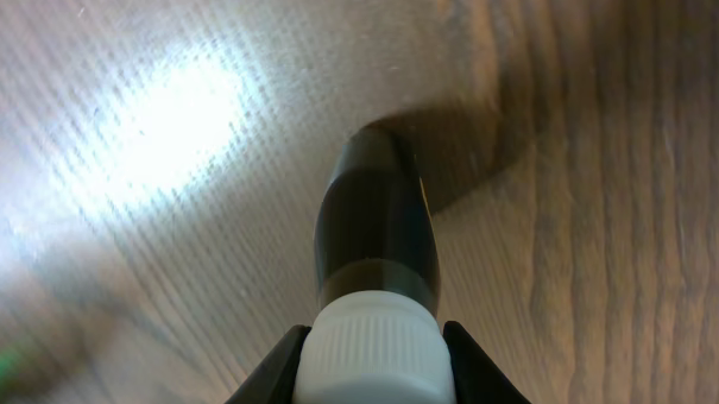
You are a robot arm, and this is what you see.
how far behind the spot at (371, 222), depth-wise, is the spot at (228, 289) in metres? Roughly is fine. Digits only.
0.10
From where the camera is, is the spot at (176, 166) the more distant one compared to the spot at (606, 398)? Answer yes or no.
No
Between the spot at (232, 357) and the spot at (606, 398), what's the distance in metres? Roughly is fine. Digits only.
0.21
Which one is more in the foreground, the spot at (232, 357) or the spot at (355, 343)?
spot at (355, 343)
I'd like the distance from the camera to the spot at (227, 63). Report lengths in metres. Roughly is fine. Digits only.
0.15
